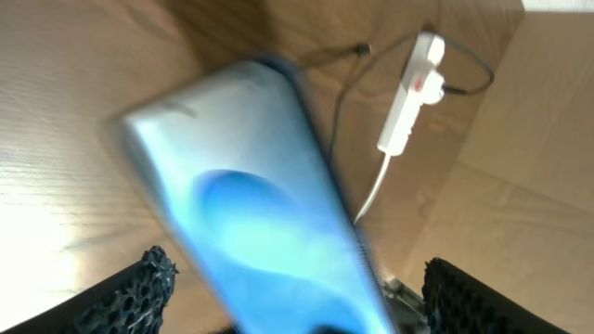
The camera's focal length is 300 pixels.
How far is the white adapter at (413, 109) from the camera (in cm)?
48.8
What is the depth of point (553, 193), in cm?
68.3
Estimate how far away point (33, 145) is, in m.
0.217
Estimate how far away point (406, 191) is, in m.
0.705
